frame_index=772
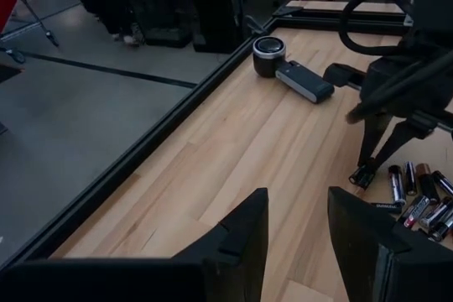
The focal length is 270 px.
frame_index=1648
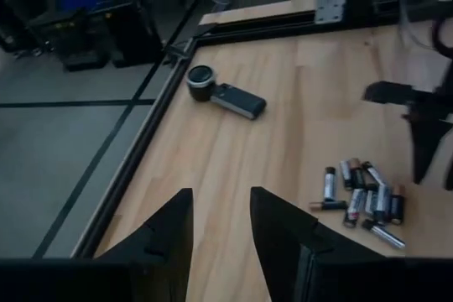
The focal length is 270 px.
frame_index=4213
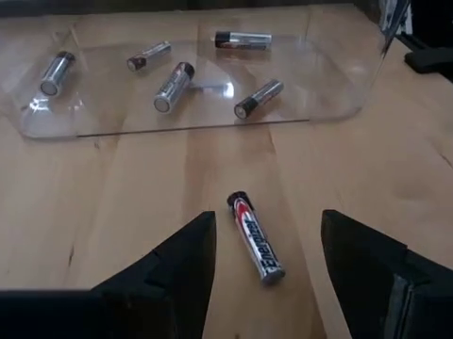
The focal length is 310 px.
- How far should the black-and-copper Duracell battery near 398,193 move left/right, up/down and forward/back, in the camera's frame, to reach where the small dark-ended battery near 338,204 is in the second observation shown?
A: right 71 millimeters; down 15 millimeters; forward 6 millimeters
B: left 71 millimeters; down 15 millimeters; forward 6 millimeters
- B: left 71 millimeters; down 15 millimeters; forward 6 millimeters
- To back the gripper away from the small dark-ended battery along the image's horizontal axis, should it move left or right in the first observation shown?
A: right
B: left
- B: left
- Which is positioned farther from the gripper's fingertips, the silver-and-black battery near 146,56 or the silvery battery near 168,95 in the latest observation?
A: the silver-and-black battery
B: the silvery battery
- A: the silver-and-black battery
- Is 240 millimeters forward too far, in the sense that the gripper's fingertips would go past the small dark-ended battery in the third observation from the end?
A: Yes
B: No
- A: Yes
